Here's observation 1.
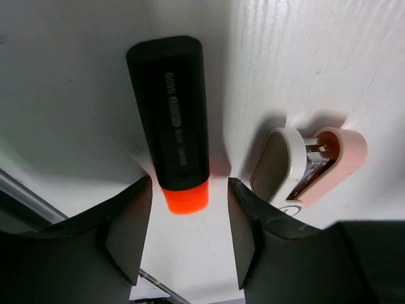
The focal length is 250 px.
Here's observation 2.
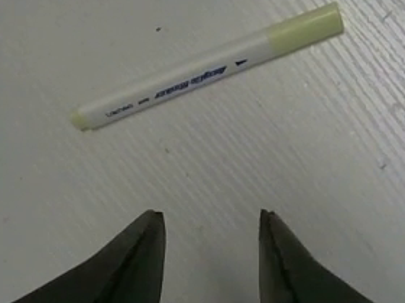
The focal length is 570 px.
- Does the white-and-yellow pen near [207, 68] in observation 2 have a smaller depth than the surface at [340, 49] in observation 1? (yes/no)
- No.
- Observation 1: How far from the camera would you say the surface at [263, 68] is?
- 9.4cm.
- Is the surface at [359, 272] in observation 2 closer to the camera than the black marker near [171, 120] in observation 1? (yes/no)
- No.
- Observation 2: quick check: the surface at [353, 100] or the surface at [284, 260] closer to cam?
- The surface at [284, 260].
